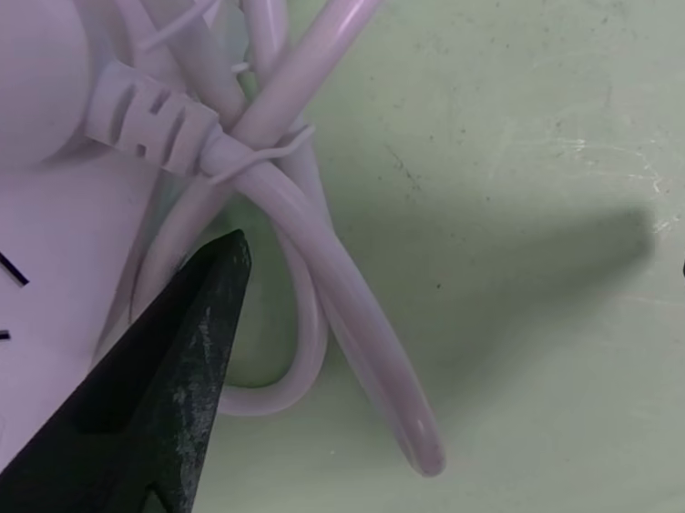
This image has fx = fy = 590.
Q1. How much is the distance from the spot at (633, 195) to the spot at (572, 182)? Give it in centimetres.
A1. 1.5 cm

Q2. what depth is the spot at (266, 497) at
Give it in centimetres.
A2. 14.9 cm

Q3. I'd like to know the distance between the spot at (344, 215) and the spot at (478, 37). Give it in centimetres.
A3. 4.6 cm

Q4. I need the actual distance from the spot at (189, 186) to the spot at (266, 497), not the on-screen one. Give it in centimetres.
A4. 8.6 cm

